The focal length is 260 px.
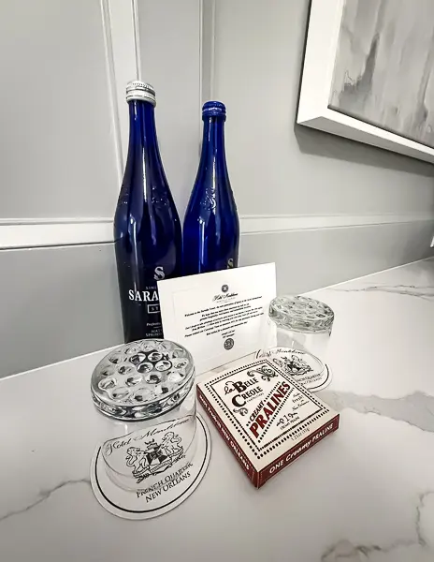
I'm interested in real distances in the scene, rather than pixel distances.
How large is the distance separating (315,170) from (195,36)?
1.18 feet

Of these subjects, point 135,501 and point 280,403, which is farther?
point 280,403

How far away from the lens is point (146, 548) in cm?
20

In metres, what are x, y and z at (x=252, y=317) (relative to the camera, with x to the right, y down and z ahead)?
(0.06, 0.06, 0.42)

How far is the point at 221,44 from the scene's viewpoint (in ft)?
1.35

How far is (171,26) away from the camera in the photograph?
1.18ft

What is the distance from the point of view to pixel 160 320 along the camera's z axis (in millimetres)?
384

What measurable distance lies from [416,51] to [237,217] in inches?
26.3

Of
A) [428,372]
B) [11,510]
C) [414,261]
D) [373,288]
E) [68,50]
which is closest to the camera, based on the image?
[11,510]

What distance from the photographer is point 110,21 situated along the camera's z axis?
1.10 feet

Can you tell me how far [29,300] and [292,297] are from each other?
1.33 feet

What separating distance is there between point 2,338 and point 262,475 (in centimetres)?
38

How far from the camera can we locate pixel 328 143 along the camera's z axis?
609 mm

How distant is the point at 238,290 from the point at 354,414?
220mm

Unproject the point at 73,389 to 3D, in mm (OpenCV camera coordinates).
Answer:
(-202, 152, 369)

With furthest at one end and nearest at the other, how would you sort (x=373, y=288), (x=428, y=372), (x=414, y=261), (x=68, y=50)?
(x=414, y=261) → (x=373, y=288) → (x=428, y=372) → (x=68, y=50)

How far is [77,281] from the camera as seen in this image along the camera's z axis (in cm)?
40

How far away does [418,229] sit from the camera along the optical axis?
105cm

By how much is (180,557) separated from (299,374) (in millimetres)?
249

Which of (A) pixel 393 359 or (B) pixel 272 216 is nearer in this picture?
(A) pixel 393 359

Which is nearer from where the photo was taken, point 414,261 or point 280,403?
point 280,403

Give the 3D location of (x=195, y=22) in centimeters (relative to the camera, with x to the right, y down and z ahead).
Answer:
(-3, -37, 37)

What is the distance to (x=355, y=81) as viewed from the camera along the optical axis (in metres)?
0.52
